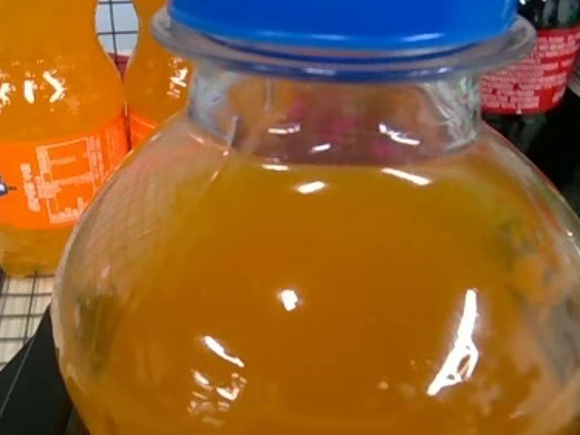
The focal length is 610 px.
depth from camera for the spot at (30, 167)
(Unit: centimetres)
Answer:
23.0 centimetres.
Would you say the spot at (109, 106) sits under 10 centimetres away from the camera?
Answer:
No.
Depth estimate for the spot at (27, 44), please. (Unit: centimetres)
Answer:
21.8 centimetres.
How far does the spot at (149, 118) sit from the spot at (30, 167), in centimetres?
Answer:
5.0 centimetres.
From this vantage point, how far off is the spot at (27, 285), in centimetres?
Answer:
25.2 centimetres.
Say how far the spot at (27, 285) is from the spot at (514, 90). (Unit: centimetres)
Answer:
21.2 centimetres.
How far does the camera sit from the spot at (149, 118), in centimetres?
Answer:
24.2 centimetres.
